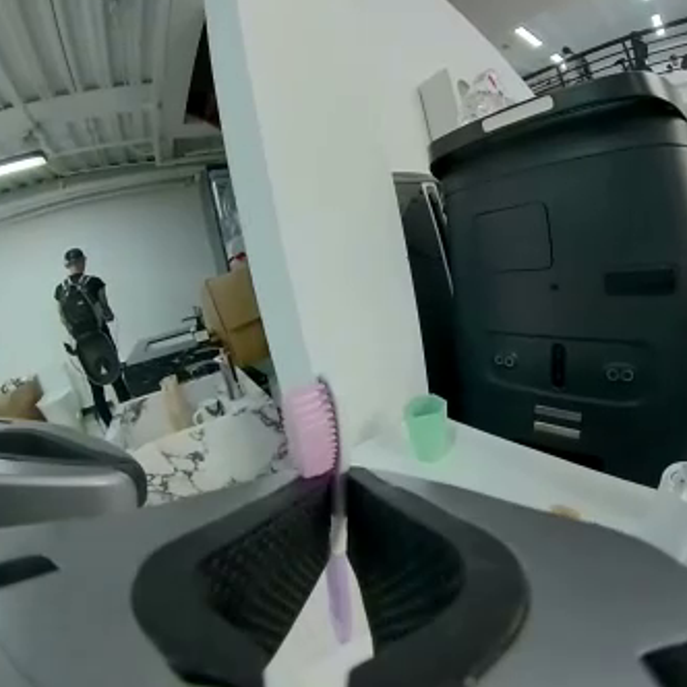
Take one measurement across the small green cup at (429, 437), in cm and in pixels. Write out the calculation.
Real size ≈ 10.5 cm
Edge pixels: (422, 395), (434, 460)
Size in pixels = √((434 − 422)² + (460 − 395)²) = 66 px
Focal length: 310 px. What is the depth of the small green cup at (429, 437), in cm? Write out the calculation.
Depth = focal length × real size ÷ size in pixels = 310 × 10.5 ÷ 66 = 49.3 cm
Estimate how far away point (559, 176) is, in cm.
44.6
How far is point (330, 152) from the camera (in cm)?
47.4
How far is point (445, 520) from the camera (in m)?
0.063
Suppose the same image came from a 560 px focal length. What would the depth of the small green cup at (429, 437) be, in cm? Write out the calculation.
Depth = focal length × real size ÷ size in pixels = 560 × 10.5 ÷ 66 = 89.1 cm
